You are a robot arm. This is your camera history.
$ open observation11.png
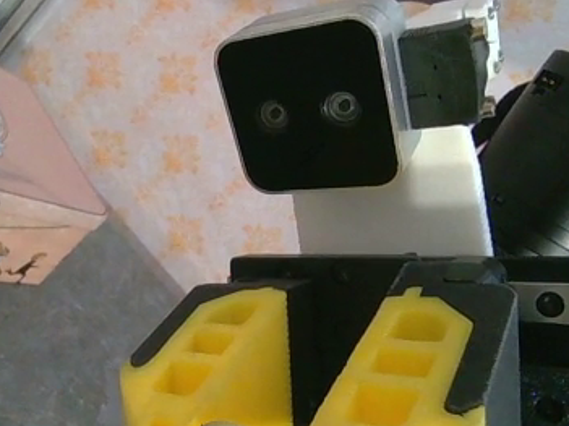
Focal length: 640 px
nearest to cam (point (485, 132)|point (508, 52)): point (485, 132)
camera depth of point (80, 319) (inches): 20.3
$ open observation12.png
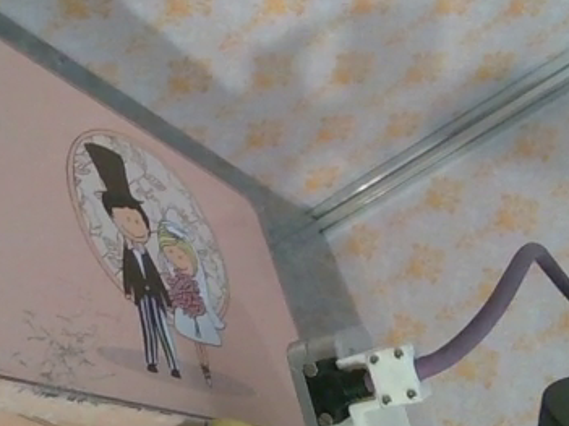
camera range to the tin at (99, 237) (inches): 10.6
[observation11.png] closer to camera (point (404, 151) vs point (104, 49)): point (404, 151)
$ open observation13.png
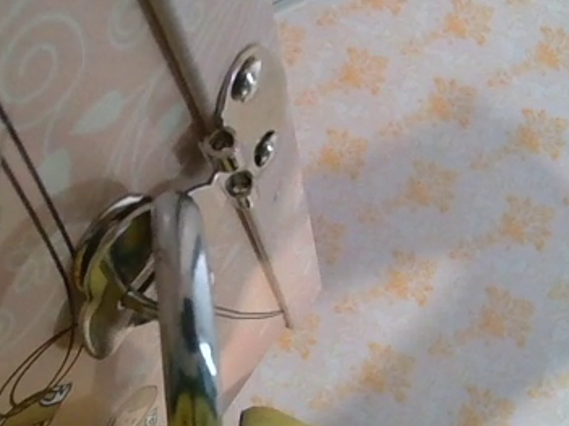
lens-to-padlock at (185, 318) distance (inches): 2.5
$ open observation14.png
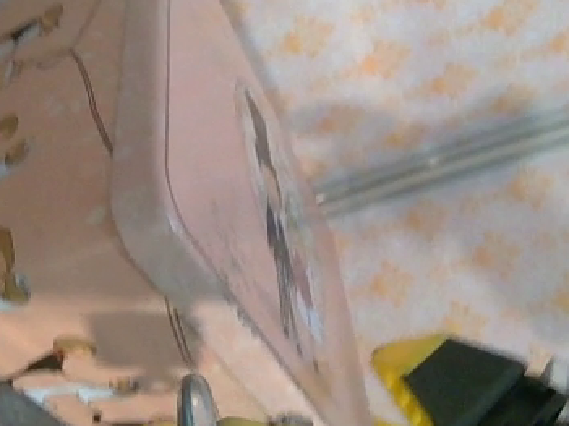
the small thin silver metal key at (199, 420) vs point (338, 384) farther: point (338, 384)
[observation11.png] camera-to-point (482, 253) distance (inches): 6.7
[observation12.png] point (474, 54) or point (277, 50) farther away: point (474, 54)
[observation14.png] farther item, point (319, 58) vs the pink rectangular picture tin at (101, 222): point (319, 58)
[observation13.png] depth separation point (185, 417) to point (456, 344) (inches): 22.0
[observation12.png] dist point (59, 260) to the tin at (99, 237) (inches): 1.3
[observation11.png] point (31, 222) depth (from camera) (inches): 16.9
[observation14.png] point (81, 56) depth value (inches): 7.9
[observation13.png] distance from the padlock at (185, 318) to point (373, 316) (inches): 22.9
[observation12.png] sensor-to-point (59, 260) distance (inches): 9.4
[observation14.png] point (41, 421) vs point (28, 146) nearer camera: point (28, 146)
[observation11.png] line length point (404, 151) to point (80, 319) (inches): 16.7
